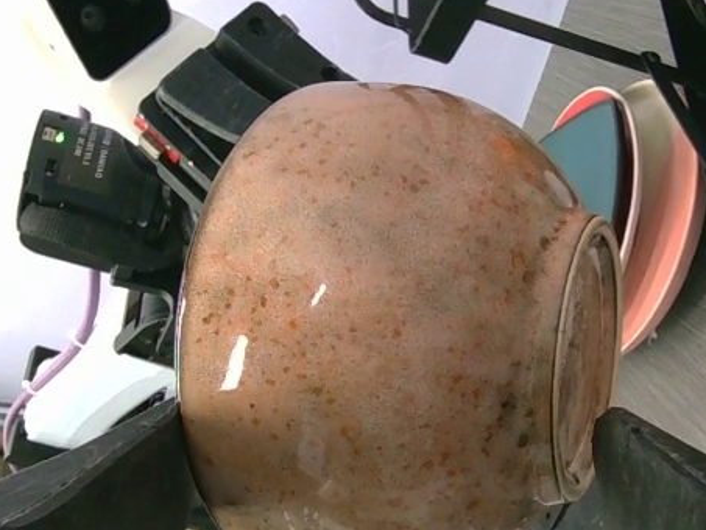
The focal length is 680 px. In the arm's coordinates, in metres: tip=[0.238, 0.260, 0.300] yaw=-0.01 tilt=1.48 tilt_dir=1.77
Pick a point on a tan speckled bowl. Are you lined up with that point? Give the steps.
Tan speckled bowl: pixel (399, 331)
Where the gripper would land if lowered straight down: right of the picture
Gap right in the picture ~ 0.035 m, ignoring height (the point only appears left of the landing spot because of the viewpoint)
Gap up in the picture ~ 0.000 m
Picture right, in the arm's axes = (cos(yaw), sin(yaw)) = (cos(-0.01), sin(-0.01)) = (1.000, -0.010)
Picture up, in the arm's axes = (-sin(yaw), cos(yaw)) = (0.010, 1.000)
Move = gap right * picture right + gap up * picture up = 0.035 * (1.000, -0.010) + 0.000 * (0.010, 1.000) = (0.035, 0.000) m
Target = tip + move = (0.238, 0.260) + (0.035, 0.000) = (0.273, 0.260) m
Distance to move = sqrt(0.035**2 + 0.000**2) = 0.035 m
Lined up (within 0.02 m)? 0.035 >= 0.02, so no
